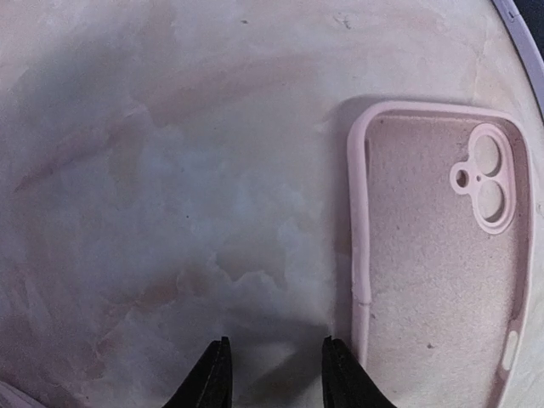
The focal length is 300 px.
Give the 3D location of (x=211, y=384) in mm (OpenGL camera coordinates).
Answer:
(-17, -49, -70)

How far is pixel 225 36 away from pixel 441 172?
9.0cm

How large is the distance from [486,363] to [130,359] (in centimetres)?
15.2

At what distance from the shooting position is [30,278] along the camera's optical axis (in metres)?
0.093

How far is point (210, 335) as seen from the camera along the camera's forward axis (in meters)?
0.096

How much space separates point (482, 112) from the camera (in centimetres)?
9.5

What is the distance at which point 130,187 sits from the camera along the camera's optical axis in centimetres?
9.4

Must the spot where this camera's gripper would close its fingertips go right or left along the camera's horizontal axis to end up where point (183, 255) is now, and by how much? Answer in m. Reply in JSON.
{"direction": "left", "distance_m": 0.031}

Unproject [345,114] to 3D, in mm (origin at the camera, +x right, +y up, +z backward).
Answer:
(24, 30, -94)

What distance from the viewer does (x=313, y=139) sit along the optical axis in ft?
0.310

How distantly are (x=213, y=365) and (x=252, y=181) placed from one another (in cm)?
5.7

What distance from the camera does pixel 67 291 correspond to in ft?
0.308

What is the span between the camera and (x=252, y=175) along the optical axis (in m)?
0.094

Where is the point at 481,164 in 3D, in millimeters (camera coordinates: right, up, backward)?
(81, 15, -96)

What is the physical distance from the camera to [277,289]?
9.6 centimetres

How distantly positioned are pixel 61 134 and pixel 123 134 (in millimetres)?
29

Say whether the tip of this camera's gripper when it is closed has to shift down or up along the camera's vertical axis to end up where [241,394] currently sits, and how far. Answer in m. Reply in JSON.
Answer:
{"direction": "down", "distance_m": 0.020}

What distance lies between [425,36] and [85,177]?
13.8 centimetres

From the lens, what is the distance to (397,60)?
94mm

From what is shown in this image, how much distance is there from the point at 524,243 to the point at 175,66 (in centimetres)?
15.7

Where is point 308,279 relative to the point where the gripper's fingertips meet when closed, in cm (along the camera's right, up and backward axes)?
(1.0, 2.6, -0.1)

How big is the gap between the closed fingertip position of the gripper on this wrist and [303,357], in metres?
0.010
